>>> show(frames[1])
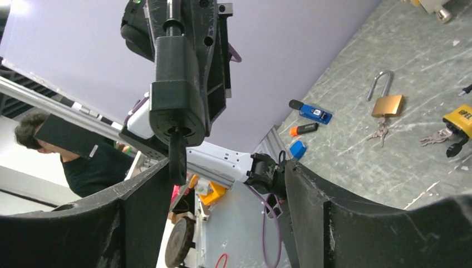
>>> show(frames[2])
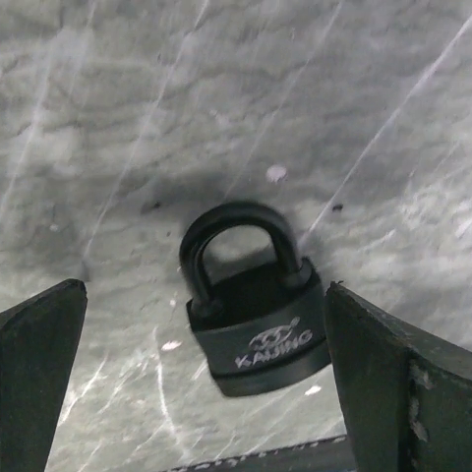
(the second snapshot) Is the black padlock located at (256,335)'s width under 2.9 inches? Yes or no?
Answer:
Yes.
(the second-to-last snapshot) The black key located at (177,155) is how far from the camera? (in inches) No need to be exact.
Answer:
5 inches.
